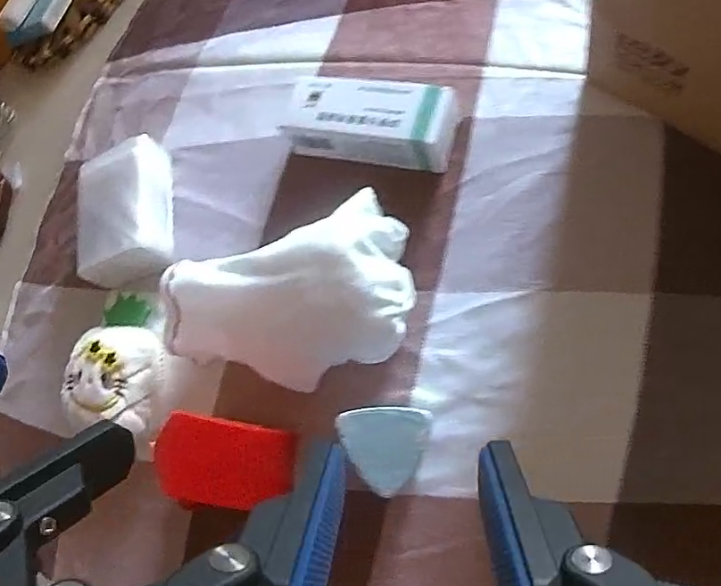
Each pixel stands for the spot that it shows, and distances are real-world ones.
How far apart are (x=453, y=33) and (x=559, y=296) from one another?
0.597 ft

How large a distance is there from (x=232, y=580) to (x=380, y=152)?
0.249 metres

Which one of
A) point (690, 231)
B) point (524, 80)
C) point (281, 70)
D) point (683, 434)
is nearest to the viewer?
point (683, 434)

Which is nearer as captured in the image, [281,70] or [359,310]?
[359,310]

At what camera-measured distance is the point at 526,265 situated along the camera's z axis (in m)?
0.265

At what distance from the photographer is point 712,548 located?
7.84 inches

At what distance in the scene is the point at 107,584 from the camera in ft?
0.943

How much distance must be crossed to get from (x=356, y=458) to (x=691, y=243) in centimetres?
19.7

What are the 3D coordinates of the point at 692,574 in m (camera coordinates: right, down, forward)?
(0.154, 0.133, 0.199)

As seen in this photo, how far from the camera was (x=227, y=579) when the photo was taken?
0.076 m

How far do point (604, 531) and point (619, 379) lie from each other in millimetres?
73

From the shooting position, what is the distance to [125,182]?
315 millimetres

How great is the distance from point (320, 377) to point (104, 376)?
0.127 m

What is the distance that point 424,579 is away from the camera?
0.238 meters

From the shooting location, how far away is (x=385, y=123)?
0.276m

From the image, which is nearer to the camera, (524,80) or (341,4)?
(524,80)

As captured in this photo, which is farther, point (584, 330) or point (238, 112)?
point (238, 112)

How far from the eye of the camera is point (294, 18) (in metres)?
0.363

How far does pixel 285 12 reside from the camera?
0.368 meters

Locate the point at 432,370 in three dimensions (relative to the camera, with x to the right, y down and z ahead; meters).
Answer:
(0.035, 0.038, 0.265)

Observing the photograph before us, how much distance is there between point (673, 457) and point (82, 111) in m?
0.492

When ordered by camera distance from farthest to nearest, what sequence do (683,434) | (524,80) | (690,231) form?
(524,80) → (690,231) → (683,434)

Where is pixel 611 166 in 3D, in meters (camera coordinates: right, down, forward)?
(0.132, -0.069, 0.265)
